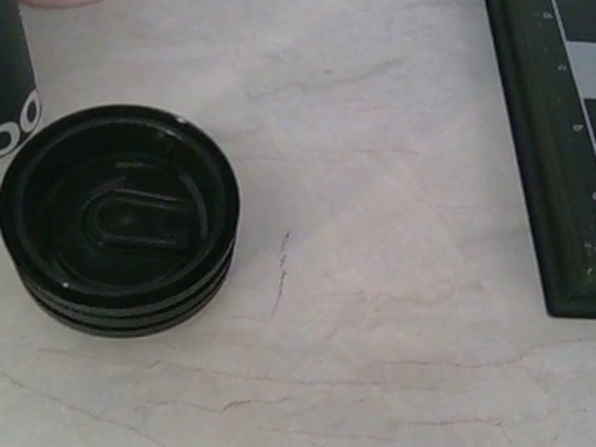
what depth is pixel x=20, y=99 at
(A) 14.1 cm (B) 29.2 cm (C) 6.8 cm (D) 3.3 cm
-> B
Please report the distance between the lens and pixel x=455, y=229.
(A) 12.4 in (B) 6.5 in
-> A
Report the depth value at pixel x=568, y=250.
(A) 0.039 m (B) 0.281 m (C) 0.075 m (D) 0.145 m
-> B
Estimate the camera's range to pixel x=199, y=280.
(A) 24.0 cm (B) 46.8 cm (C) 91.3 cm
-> A
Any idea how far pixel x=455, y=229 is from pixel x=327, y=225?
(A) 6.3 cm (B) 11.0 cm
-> A
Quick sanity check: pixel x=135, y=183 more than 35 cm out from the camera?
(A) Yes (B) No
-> B
